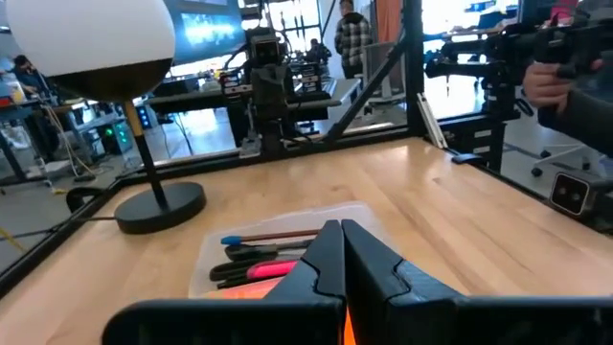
1. Let me know the depth of pixel (410, 178). A rough figure will do.
55 centimeters
2. Which one is deeper in the image, pixel (521, 132) or pixel (271, 189)?
pixel (521, 132)
3. Between pixel (534, 83) and pixel (275, 162), what's closest to the camera?
pixel (534, 83)
4. Please report the distance between the lens and pixel (34, 235). A rough figure will do.
246 centimeters
5. Pixel (486, 138) — depth? A rough figure will do.
79 centimeters
6. I'd like to know the distance between pixel (534, 83) and pixel (521, 132). A rough figure will do.
305 centimeters
